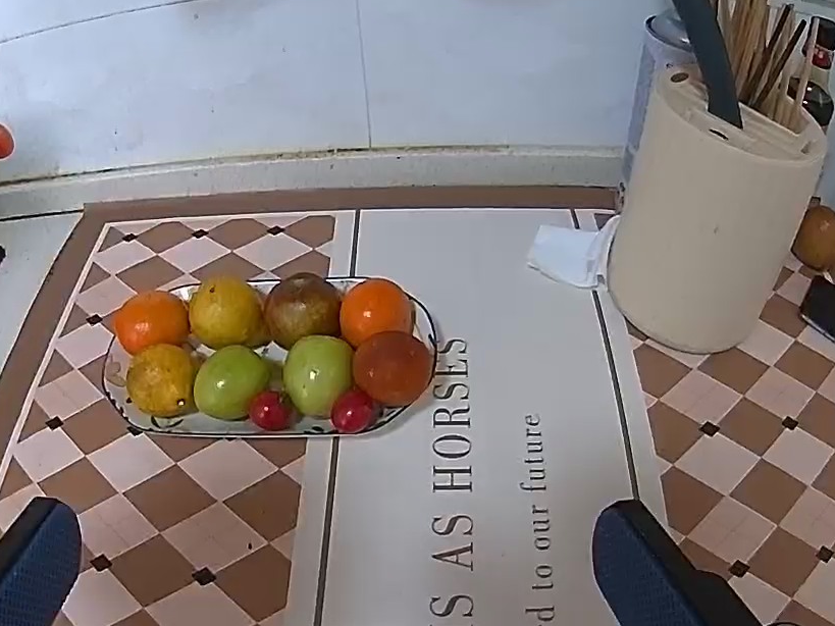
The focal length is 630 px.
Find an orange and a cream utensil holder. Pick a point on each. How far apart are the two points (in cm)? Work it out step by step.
Orange: at (154, 315), depth: about 49.2 cm
Cream utensil holder: at (715, 204), depth: about 37.7 cm
Offset across the image: about 41.7 cm
Depth offset = 49.2 - 37.7 = 11.5 cm
Straight-line distance = sqrt(offset across the image^2 + depth offset^2) = sqrt(41.7^2 + 11.5^2) = 43.3 cm
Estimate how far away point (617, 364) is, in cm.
48.0
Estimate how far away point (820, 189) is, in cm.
55.7
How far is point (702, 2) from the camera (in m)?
0.33
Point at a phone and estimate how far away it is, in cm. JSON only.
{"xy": [834, 310], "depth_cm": 47.1}
